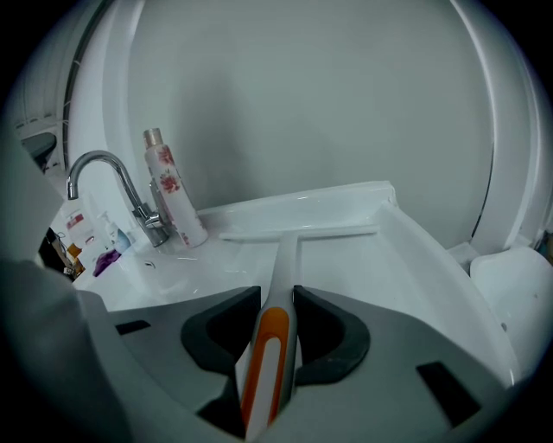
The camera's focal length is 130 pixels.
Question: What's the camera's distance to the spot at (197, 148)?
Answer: About 32.8 cm

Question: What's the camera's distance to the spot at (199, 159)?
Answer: About 34.4 cm

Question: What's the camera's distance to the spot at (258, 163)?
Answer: About 32.8 cm

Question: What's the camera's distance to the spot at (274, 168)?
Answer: About 32.8 cm

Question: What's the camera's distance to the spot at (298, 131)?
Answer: About 27.7 cm

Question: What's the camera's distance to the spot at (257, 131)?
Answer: About 29.0 cm

